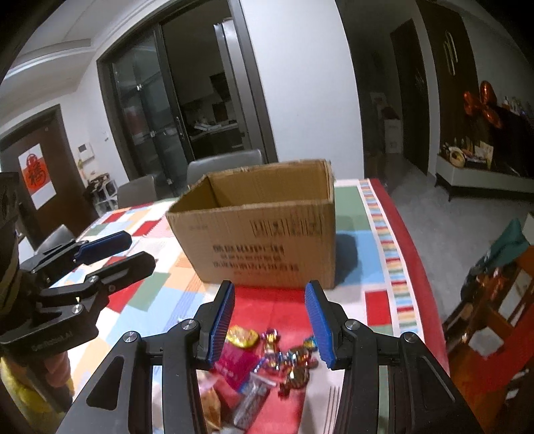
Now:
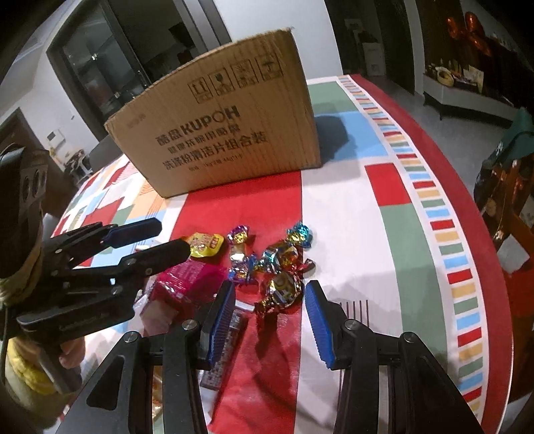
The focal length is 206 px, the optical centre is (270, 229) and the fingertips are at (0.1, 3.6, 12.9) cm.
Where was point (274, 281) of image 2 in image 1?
[291, 370]
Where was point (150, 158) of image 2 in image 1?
[201, 254]
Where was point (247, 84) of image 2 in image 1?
[294, 234]
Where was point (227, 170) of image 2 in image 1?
[263, 280]
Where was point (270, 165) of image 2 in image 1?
[296, 284]
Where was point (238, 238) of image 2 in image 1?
[269, 338]
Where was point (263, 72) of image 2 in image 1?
[309, 229]
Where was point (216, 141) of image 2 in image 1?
[261, 262]
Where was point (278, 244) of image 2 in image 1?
[297, 347]
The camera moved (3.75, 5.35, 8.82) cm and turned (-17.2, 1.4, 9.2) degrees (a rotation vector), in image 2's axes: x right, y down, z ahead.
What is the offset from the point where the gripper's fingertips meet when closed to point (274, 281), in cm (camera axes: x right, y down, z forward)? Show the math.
In image 1: (291, 370)
Lens distortion: too large to triangulate
Depth by eye ≈ 13.6 cm
Right of the camera = (x − centre x) × depth / focal length = (274 − 270) × 13.6 / 206 = 0.3 cm
Down from the camera = (y − centre y) × depth / focal length = (281 − 229) × 13.6 / 206 = 3.4 cm
From the fingertips = (right, down, depth) − fingertips = (0.3, 3.4, 13.6) − (0.1, 3.6, 12.9) = (0.2, -0.2, 0.7) cm
Would closing now pinch that exact spot? maybe
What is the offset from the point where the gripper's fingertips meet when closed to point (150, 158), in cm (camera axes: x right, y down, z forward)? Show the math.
In image 1: (201, 254)
Lens distortion: too large to triangulate
Depth by eye ≈ 21.5 cm
Right of the camera ≈ -15.0 cm
Down from the camera ≈ -8.9 cm
From the fingertips = (right, down, depth) − fingertips = (-15.0, -8.9, 21.5) − (0.1, 3.6, 12.9) = (-15.1, -12.5, 8.6) cm
Would closing now pinch that exact spot? no
